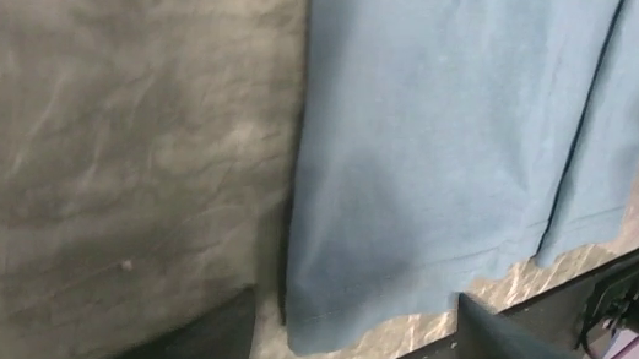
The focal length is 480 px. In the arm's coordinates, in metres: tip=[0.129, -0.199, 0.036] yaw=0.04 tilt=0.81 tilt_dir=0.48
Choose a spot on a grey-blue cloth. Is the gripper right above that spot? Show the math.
Grey-blue cloth: pixel (455, 55)
Going straight down, the gripper lands at: (310, 268)
Offset right in the image ≈ 0.070 m
Offset up in the image ≈ 0.060 m
Image right, in the arm's axes = (cos(yaw), sin(yaw)) = (cos(0.04), sin(0.04)) = (0.999, 0.040)
Image up, in the arm's axes = (-sin(yaw), cos(yaw)) = (-0.040, 0.999)
Move = offset right · image right + offset up · image up = 0.070 · (0.999, 0.040) + 0.060 · (-0.040, 0.999) = (0.068, 0.063) m
New position = tip + move = (0.129, -0.199) + (0.068, 0.063) = (0.197, -0.136) m
Length of the move = √(0.068² + 0.063²) = 0.093 m
Lined up (within 0.02 m)? 0.093 ≥ 0.02, so no
